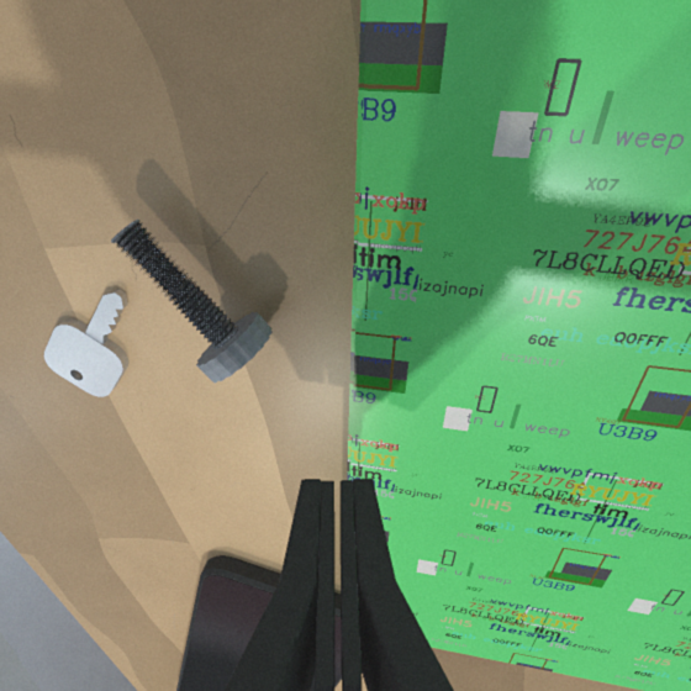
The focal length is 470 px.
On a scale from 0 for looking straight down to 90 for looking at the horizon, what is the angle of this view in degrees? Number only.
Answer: 35
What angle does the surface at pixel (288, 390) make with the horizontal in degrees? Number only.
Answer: 0
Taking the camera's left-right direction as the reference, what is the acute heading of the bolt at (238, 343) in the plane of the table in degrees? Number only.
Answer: 53
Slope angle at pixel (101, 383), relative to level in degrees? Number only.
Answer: 0
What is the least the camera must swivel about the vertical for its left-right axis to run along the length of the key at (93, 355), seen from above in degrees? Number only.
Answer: 53
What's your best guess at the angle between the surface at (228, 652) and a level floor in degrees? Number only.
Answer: 0
